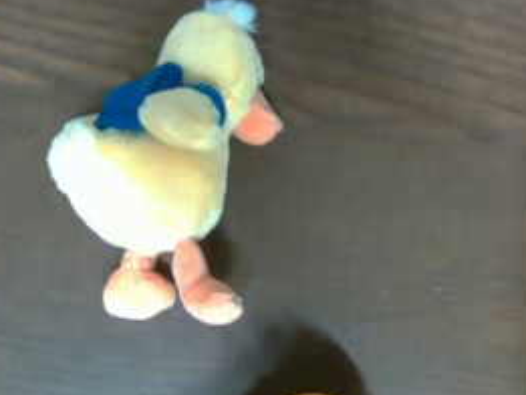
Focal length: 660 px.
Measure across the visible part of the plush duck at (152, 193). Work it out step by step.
Real span ≈ 14.3 cm
Edges: (126, 318), (192, 13)
Span in the image = √((192 - 126)² + (318 - 13)²) = 312 px
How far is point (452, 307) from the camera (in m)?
0.348
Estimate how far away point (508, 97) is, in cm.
37.0
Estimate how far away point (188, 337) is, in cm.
32.3
